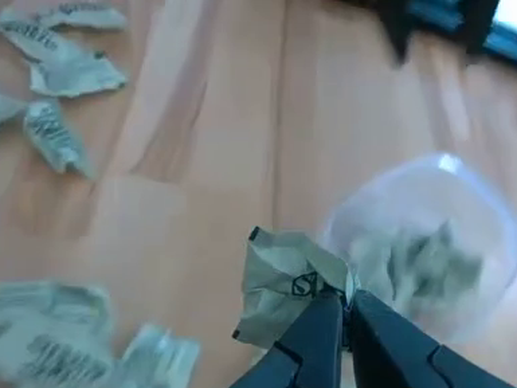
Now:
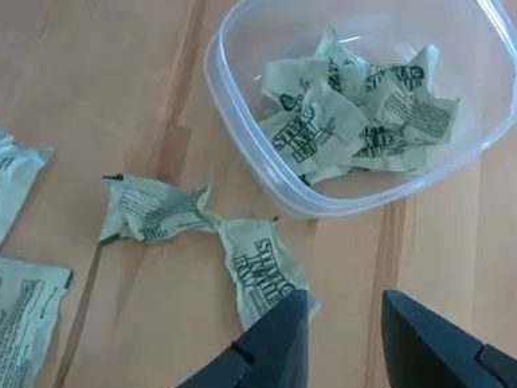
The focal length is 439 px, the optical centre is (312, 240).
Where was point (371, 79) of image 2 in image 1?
[414, 245]
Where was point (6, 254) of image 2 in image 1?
out of view
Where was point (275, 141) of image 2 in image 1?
hidden
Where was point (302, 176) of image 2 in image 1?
hidden
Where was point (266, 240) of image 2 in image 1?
hidden
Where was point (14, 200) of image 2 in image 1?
[180, 385]
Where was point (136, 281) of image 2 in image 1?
out of view
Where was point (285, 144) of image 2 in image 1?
hidden
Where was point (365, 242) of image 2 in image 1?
hidden
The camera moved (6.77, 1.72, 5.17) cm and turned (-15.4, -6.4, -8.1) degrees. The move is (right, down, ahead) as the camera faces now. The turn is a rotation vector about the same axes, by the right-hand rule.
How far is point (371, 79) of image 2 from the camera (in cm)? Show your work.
Match in image 1: (414, 245)
Lens distortion: small
Corrected for the turn = (414, 245) rotated by (15.4, 6.4, 8.1) degrees = (478, 142)
Disparity in x = 478 - 371 = 107 px
Pixels from centre = 478 - 312 = 166 px
Depth = (focal length * move right - pixels from centre * move ahead) / disparity = (439 * 6.77 - 166 * 5.17) / 107 = (2972.03 - 858.22) / 107 = 2113.81 / 107 = 19.8 cm
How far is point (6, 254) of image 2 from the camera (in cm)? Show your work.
Match in image 1: out of view, so can't triangulate
Depth ≈ 15.8 cm
